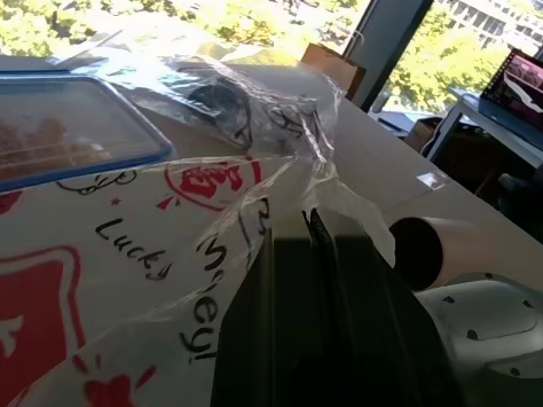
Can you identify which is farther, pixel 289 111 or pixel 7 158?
pixel 289 111

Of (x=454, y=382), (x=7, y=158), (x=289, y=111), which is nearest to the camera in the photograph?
(x=454, y=382)

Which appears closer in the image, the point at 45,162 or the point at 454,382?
the point at 454,382

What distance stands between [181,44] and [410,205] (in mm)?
419

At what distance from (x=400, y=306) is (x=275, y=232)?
26 millimetres

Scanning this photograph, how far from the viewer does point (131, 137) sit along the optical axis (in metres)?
0.389

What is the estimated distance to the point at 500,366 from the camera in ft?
0.636

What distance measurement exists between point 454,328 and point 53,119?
33.1 cm

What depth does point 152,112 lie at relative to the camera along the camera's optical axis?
1.763ft

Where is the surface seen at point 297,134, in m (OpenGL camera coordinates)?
(0.033, 0.091, -0.597)

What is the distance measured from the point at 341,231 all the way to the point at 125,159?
305 mm

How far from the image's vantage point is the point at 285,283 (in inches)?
2.78

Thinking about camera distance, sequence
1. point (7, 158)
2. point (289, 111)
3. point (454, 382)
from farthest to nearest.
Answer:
point (289, 111)
point (7, 158)
point (454, 382)

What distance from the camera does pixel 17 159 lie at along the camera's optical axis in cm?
30.2

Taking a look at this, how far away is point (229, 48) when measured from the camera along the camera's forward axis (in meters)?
0.756

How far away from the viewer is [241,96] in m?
0.595

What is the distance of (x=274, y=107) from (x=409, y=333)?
1.848 feet

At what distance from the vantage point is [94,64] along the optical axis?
1.808 feet

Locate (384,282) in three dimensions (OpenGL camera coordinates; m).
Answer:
(0.017, -0.012, -0.070)

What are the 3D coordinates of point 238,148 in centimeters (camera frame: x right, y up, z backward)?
(-4.1, 6.8, -55.4)

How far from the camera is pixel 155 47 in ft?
2.144

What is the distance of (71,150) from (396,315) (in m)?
0.327
